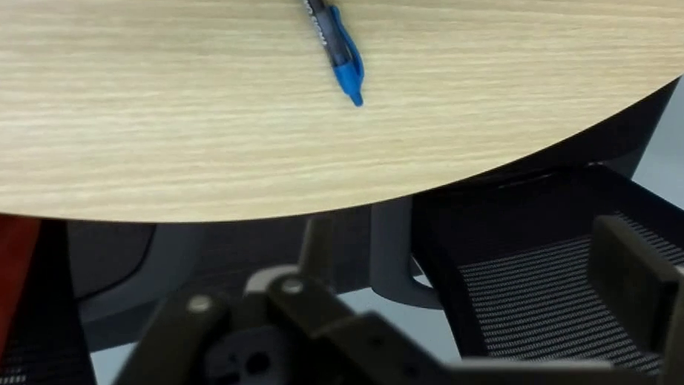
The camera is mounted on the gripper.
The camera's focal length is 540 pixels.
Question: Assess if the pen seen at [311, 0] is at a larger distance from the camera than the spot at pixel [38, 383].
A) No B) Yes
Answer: A)

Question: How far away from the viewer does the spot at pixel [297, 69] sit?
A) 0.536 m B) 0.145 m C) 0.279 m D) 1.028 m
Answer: C)

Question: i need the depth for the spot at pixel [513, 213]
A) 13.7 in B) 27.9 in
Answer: B)

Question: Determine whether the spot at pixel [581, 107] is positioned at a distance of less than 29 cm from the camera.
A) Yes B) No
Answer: B)

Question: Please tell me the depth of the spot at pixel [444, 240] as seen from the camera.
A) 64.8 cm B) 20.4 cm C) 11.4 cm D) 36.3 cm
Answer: A)

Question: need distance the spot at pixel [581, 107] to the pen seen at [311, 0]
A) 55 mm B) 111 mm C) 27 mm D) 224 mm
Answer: D)

